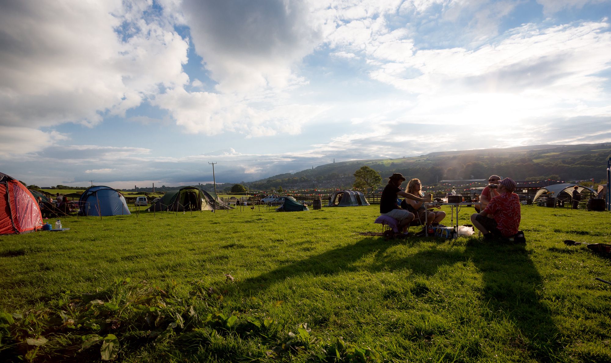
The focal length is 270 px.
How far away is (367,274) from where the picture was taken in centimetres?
443

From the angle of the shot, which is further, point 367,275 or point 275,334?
point 367,275

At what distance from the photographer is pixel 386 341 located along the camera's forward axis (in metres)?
2.60

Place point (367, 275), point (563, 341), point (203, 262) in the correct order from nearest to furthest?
point (563, 341)
point (367, 275)
point (203, 262)

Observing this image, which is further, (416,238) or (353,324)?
(416,238)

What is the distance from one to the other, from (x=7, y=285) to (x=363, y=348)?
6.00 meters

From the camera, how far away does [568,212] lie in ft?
47.8

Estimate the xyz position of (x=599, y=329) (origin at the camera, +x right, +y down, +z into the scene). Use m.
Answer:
(2.91, 1.46, 2.67)

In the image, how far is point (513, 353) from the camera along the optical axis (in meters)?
2.41

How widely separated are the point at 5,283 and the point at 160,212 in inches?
648

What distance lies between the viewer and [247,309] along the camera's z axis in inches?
130

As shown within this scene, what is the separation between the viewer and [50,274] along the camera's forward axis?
200 inches

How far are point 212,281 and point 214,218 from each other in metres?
11.4

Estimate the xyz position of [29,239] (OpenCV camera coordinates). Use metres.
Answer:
(-9.01, 1.90, 8.80)

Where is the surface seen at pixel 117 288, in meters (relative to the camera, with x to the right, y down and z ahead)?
(-2.64, 1.50, 3.78)

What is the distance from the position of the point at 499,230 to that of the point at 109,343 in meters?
7.34

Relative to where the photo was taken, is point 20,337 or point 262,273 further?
point 262,273

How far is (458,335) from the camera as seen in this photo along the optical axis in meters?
2.69

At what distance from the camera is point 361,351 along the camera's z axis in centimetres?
224

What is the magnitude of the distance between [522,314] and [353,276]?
2133 millimetres

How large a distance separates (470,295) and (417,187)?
4.26 metres

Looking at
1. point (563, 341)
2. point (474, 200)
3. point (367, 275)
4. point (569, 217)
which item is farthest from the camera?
point (569, 217)

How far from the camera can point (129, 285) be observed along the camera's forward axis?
388 centimetres
